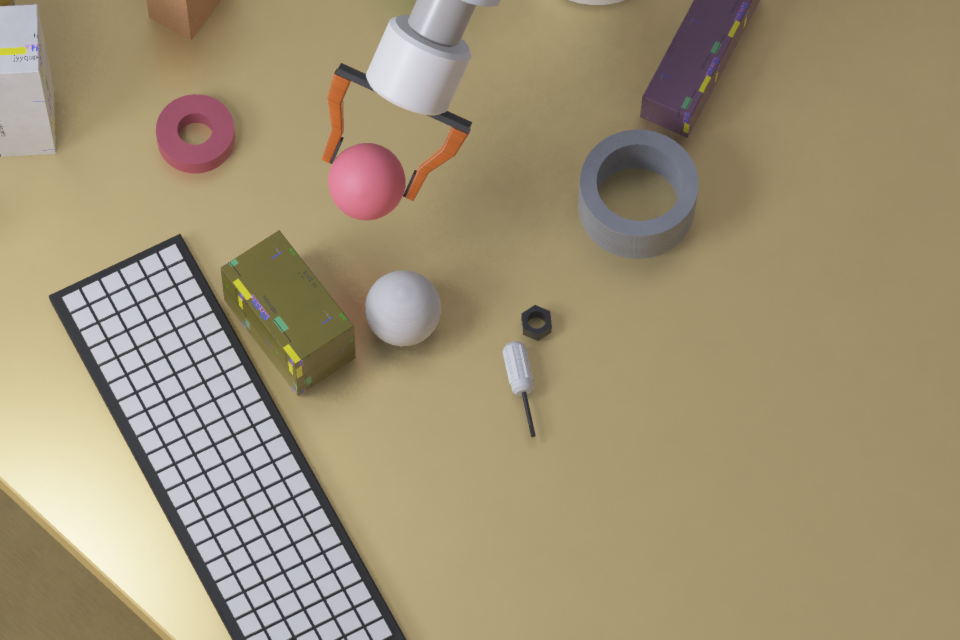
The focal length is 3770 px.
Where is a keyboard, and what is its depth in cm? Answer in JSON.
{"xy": [219, 453], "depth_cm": 326.9}
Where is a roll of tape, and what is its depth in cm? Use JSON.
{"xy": [188, 115], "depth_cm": 340.0}
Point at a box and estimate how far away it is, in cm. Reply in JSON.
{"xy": [288, 312], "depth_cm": 326.3}
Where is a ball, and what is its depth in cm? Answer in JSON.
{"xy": [366, 181], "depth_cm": 320.7}
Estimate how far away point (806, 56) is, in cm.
345.1
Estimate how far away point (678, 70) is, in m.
3.40
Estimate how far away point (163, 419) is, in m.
3.28
